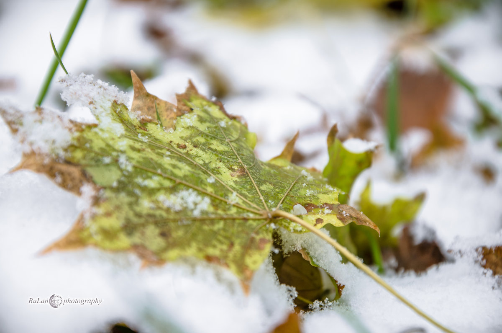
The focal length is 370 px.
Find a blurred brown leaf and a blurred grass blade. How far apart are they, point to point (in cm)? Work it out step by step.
Blurred brown leaf: pixel (422, 109), depth: about 24.9 cm
Blurred grass blade: pixel (393, 107), depth: about 19.8 cm
Offset in the image plane: about 3.9 cm
Depth offset = 24.9 - 19.8 = 5.1 cm
Total distance = sqrt(offset in the image plane^2 + depth offset^2) = sqrt(3.9^2 + 5.1^2) = 6.4 cm
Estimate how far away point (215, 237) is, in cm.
7.7
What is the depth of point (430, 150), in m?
0.217
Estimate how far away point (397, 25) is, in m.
0.352
